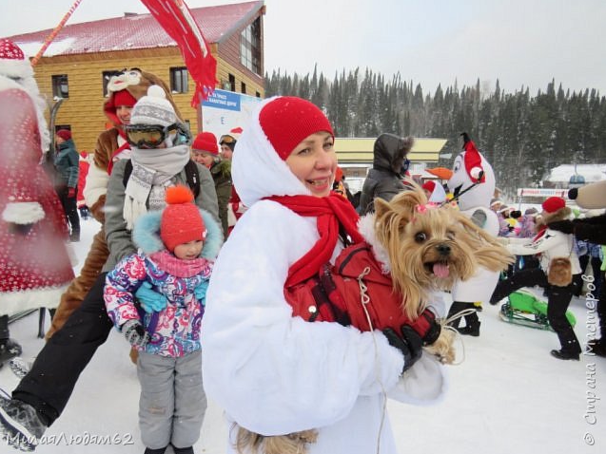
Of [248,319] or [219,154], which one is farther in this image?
[219,154]

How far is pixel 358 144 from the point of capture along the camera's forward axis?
39.2m

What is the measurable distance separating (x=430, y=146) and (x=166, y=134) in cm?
4004

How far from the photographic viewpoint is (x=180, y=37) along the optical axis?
4844mm

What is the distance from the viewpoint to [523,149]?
149 ft

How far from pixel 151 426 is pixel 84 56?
19.3 m

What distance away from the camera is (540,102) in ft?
161

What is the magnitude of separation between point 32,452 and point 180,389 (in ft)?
3.36

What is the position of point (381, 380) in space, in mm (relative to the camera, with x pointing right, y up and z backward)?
(236, -458, -1035)

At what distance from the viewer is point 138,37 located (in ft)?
53.5

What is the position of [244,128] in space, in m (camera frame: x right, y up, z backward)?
(-0.22, 0.37, -1.30)

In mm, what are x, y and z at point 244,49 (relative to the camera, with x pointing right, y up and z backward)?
(-3264, 9981, -19590)

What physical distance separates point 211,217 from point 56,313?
60.7 inches

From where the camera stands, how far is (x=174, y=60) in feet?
51.6

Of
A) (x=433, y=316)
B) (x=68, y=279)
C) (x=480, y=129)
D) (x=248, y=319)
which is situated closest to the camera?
(x=248, y=319)

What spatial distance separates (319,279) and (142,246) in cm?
150

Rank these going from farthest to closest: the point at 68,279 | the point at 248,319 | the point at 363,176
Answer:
the point at 363,176, the point at 68,279, the point at 248,319

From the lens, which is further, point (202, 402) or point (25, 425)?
point (202, 402)

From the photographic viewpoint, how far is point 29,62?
117 inches

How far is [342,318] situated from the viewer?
105cm

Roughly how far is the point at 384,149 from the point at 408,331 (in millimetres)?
2489

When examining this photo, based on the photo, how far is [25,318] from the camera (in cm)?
393
